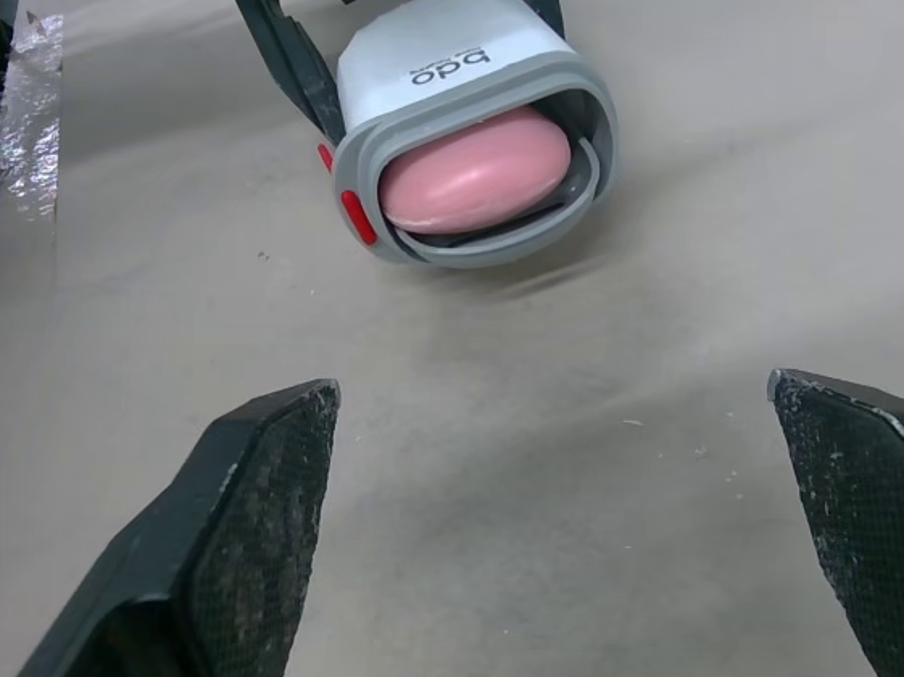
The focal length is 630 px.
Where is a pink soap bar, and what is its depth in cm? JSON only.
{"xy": [482, 173], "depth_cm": 14.7}
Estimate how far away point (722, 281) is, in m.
0.172
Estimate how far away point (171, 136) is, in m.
0.242
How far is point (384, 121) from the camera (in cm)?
14.9
